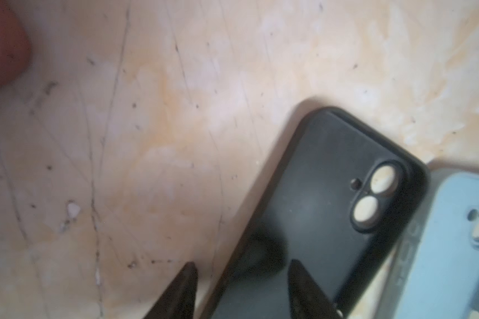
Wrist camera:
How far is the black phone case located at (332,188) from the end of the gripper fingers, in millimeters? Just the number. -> 62
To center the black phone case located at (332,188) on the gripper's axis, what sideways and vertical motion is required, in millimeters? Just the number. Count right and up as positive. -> (48, 34)
